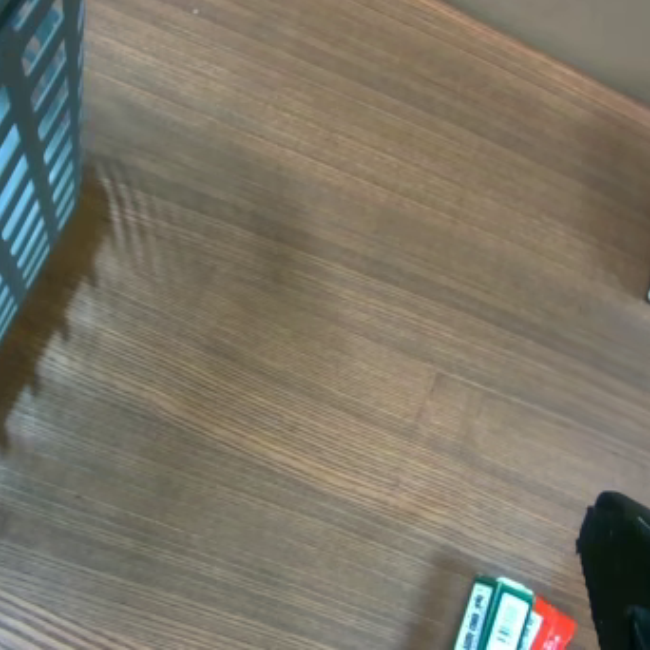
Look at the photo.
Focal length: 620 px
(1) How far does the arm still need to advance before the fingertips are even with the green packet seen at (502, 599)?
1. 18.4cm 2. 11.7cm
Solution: 1. 18.4cm
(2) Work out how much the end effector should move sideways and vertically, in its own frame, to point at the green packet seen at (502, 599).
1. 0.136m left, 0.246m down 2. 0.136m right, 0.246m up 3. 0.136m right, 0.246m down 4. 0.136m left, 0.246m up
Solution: 3. 0.136m right, 0.246m down
